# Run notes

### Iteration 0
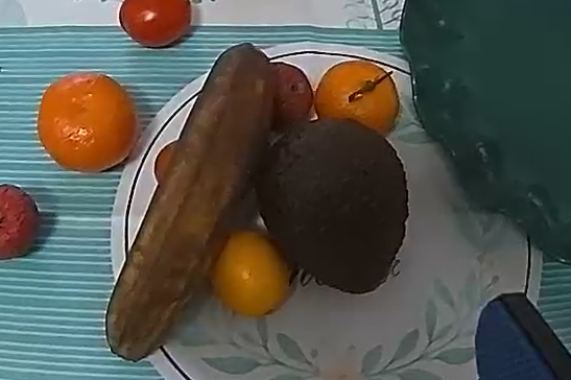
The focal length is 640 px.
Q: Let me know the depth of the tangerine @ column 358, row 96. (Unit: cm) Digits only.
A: 28.3

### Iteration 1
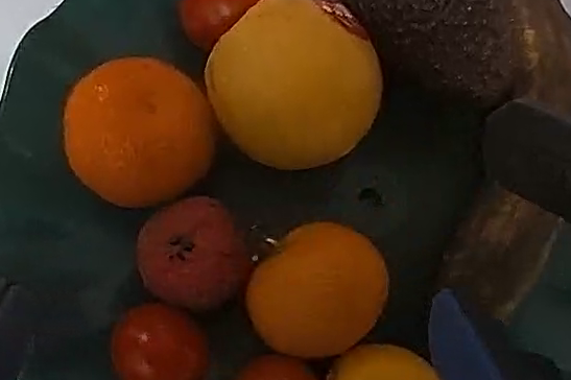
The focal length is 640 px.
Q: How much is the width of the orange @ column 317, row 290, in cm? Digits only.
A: 4.0
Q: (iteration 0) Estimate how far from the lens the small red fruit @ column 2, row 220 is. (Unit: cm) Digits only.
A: 26.0
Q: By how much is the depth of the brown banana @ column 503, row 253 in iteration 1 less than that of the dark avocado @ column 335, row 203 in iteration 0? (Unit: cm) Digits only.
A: 6.3
